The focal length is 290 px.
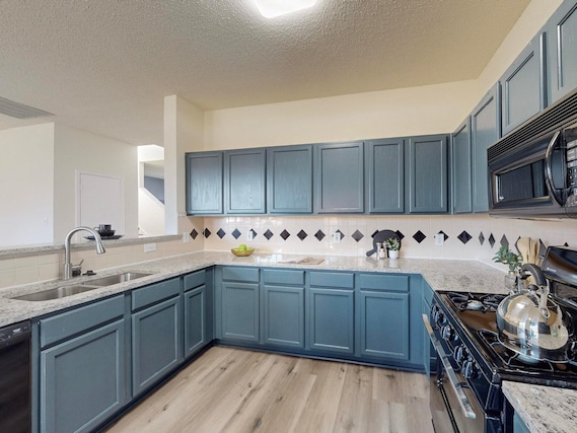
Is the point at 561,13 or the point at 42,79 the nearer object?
the point at 561,13

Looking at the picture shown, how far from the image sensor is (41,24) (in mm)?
2083

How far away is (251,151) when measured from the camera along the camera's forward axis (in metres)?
3.17

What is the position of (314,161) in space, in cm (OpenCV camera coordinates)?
(27, -55, 297)

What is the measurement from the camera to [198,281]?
2.70m

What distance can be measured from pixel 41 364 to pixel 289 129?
2909mm

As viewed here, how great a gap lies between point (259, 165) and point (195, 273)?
4.17 ft

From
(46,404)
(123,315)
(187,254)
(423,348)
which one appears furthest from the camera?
(187,254)

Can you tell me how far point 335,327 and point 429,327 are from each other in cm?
107

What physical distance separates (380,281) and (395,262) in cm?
39

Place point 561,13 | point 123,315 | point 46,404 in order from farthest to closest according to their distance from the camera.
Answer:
point 123,315
point 46,404
point 561,13

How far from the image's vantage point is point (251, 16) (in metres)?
2.01

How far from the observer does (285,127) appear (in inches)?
136

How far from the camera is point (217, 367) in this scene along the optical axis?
2.57 meters

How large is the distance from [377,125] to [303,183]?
1039mm

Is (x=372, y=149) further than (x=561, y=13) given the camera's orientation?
Yes

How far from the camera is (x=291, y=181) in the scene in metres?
3.04

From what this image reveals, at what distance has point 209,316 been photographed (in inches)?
113

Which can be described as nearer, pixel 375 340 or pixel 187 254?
pixel 375 340

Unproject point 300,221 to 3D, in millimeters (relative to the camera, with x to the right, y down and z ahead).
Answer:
(142, 58, 3356)

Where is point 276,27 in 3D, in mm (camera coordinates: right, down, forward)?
(-86, -1364, 2127)

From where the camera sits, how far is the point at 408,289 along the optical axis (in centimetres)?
242

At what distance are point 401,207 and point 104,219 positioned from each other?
4831mm
